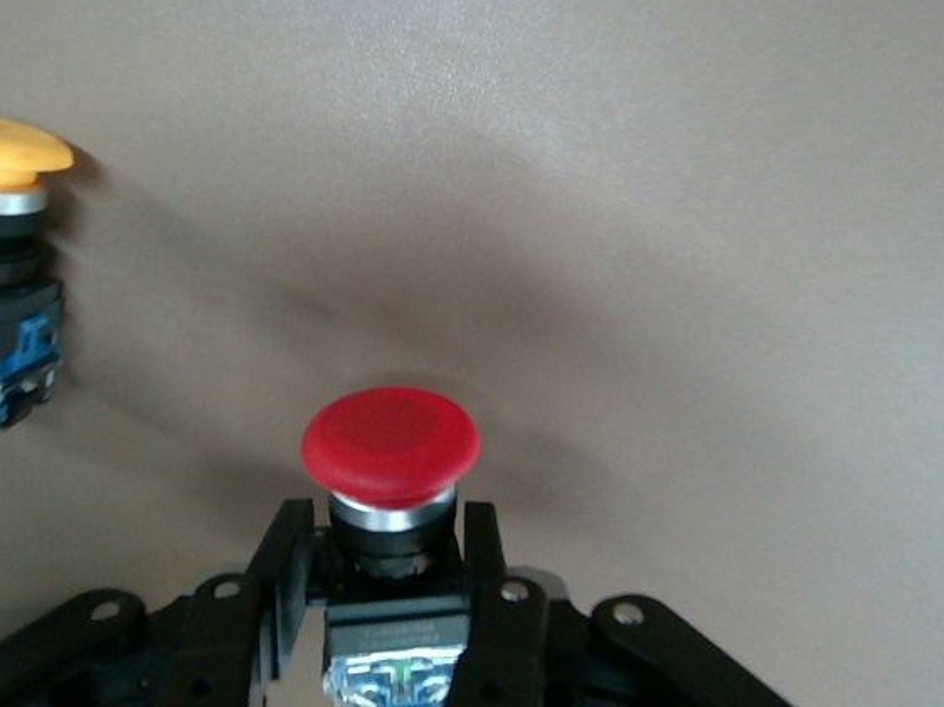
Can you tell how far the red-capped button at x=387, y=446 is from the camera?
About 14.1cm.
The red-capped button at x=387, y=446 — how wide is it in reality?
Probably around 3.9cm.
